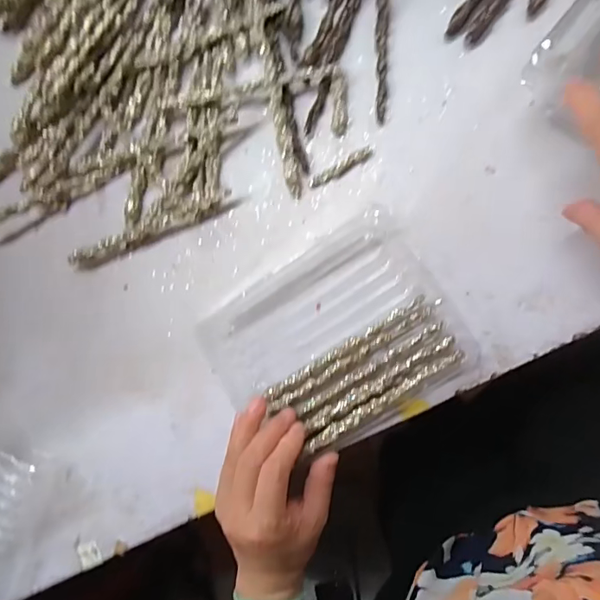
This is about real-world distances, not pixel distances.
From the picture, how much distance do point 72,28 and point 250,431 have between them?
356 millimetres

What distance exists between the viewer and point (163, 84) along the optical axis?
17.12 inches

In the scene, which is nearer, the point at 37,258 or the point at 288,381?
the point at 288,381

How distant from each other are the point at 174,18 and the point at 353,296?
27.7 cm

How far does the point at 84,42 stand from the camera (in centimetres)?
42.7

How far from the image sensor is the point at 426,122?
0.384m

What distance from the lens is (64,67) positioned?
423 millimetres

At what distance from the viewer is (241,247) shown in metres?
0.415

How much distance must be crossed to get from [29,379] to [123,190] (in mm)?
188

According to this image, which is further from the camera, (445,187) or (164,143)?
(164,143)

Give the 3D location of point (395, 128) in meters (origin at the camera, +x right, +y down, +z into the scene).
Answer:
(0.077, -0.134, 0.390)

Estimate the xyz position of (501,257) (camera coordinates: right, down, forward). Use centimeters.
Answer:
(15.4, -3.2, 36.1)

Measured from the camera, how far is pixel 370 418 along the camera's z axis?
35.8cm

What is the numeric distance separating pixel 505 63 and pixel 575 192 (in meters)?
0.114

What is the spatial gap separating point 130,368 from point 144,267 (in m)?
0.088

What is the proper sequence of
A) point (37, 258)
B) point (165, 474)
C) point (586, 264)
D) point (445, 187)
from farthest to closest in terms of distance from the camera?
point (37, 258) > point (165, 474) > point (445, 187) > point (586, 264)

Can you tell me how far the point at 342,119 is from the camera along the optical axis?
40.0 cm

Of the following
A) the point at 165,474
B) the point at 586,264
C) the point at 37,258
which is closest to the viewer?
the point at 586,264

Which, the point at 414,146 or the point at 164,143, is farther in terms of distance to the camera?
the point at 164,143

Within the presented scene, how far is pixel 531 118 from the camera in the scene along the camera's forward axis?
1.191ft

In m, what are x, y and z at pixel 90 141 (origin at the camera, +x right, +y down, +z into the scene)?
(-0.176, -0.132, 0.439)

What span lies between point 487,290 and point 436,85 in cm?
16.6

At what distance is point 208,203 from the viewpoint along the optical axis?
41.5 centimetres
